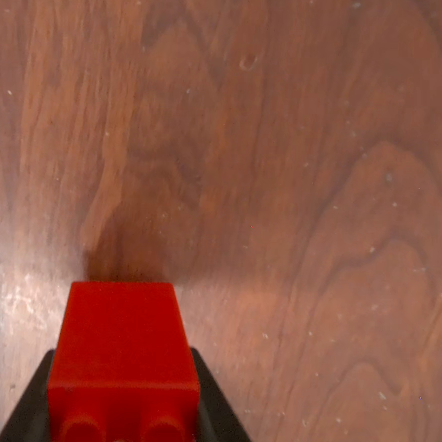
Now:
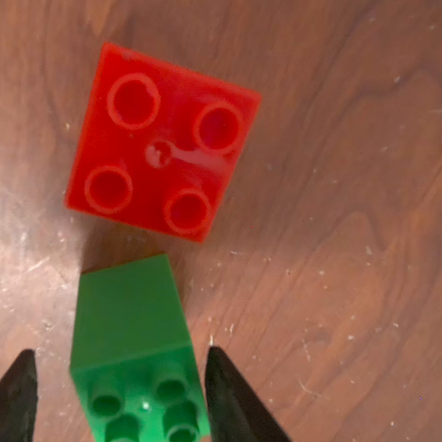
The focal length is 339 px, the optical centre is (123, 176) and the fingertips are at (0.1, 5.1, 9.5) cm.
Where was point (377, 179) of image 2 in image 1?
[374, 334]
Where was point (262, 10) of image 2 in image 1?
[232, 216]
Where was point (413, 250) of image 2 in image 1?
[428, 390]
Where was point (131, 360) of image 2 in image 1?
out of view
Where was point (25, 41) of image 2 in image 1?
[34, 269]
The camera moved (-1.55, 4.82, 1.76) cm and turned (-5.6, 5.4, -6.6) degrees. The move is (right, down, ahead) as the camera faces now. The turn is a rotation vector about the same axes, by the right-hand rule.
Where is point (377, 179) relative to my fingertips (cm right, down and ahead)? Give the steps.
Match in image 1: (374, 334)
Lens distortion: small, but non-square pixels can throw off triangulation
Estimated depth ≈ 11.6 cm
Right of the camera = (x - centre x) × depth / focal length = (377 - 123) × 11.6 / 339 = 8.7 cm
Down from the camera = (y - centre y) × depth / focal length = (179 - 176) × 11.6 / 339 = 0.1 cm
Offset = (right, down, depth) - fingertips = (8.7, 0.1, 11.6) - (0.1, 5.1, 9.5) = (8.6, -5.0, 2.1) cm
Would the fingertips close on that exact spot? no
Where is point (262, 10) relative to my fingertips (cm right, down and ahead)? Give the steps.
Match in image 1: (232, 216)
Lens distortion: small
With the camera's turn undone = (232, 216) rotated by (5.6, -5.4, 6.6) degrees = (194, 192)
Disparity in y = 192 - 10 = 182 px
Pixels from centre = 192 - 176 = 16 px
Depth = (focal length × move down - pixels from centre × move ahead) / disparity = (339 × 4.82 - 16 × 1.76) / 182 = (1633.98 - 28.16) / 182 = 1605.82 / 182 = 8.8 cm
Right of the camera ≈ 3.6 cm
Down from the camera ≈ -4.0 cm
Offset = (right, down, depth) - fingertips = (3.6, -4.0, 8.8) - (0.1, 5.1, 9.5) = (3.5, -9.1, -0.7) cm
Would the fingertips close on that exact spot? no
